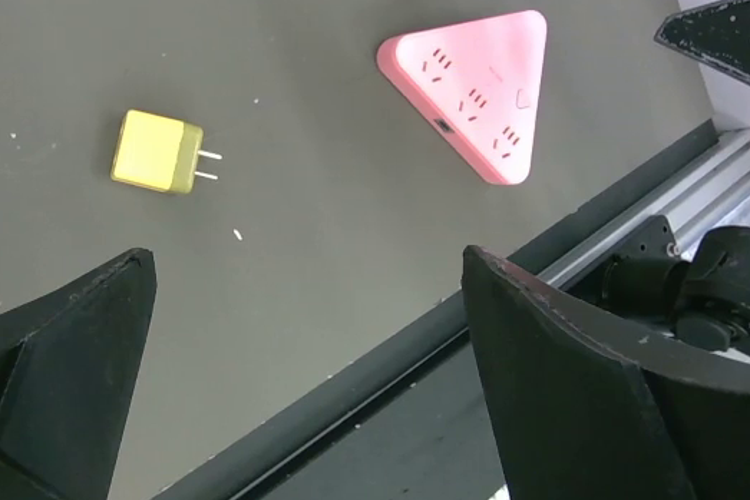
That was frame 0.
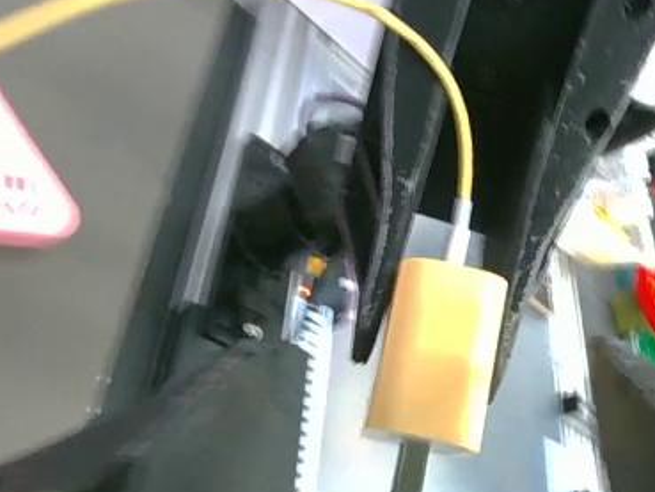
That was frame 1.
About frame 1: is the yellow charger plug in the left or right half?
Right.
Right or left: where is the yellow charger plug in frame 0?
Left.
